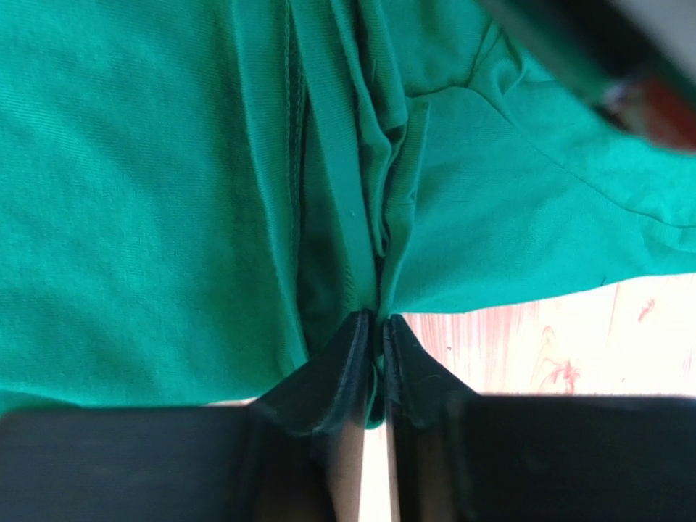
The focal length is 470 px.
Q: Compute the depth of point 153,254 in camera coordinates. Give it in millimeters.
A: 158
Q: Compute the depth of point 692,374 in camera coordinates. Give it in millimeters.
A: 344
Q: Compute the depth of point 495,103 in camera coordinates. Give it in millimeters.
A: 179
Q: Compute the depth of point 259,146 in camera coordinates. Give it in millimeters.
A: 149
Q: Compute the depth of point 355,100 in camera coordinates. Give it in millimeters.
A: 151
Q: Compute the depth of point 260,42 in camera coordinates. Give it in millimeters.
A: 139
